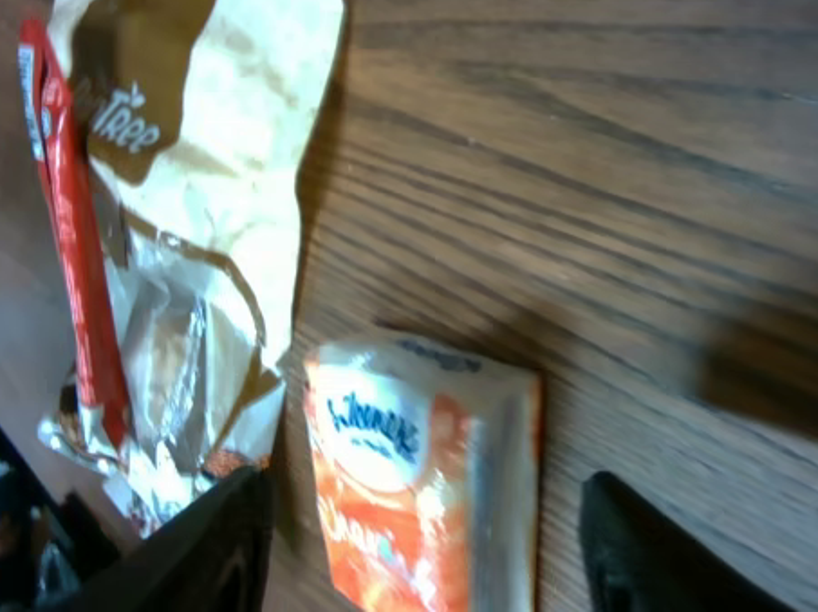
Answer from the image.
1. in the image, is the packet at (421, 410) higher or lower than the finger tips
higher
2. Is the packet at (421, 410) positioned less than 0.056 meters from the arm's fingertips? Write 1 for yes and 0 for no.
1
